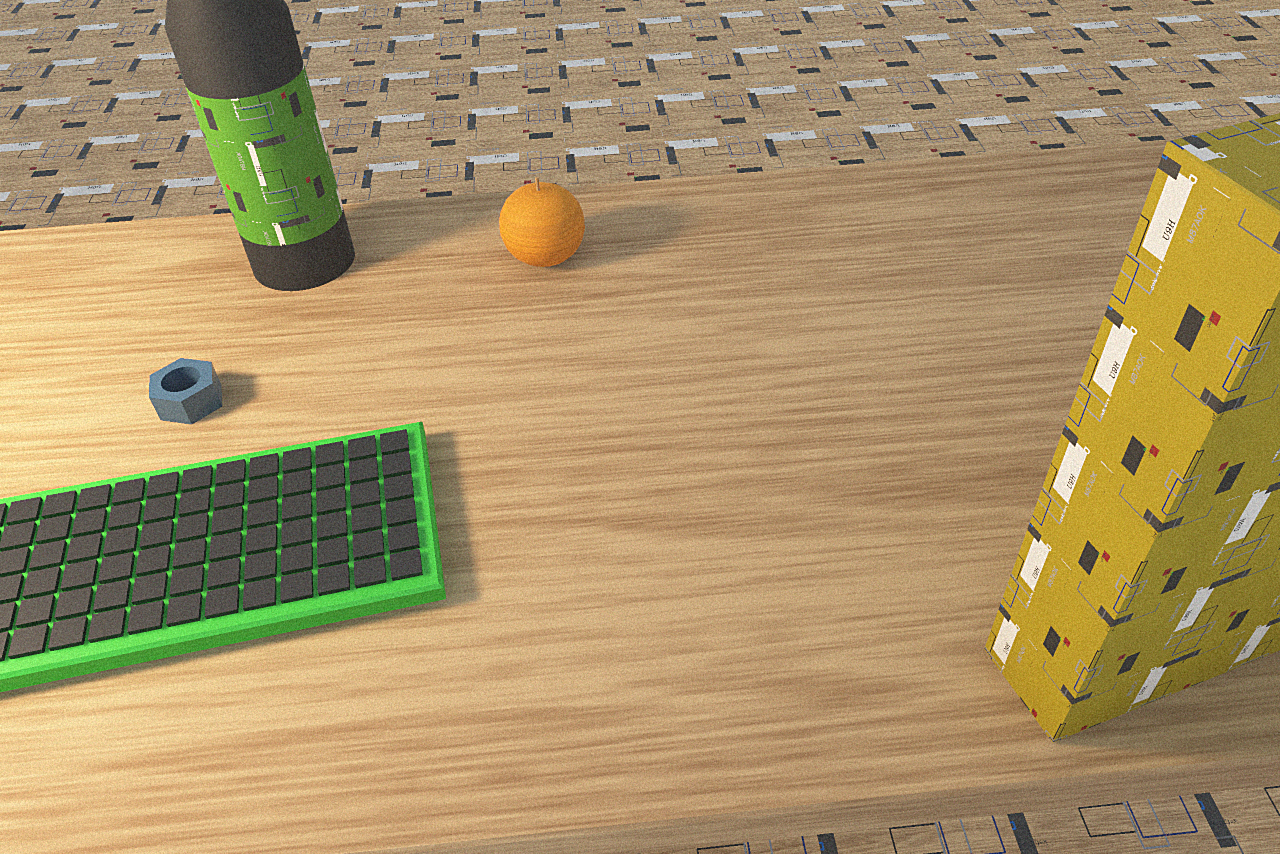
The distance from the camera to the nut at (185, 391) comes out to 0.646 meters.
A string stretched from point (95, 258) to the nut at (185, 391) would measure 0.224 meters.
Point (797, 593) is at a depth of 0.545 meters.
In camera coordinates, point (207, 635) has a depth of 0.523 meters.
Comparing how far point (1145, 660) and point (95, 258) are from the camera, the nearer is point (1145, 660).
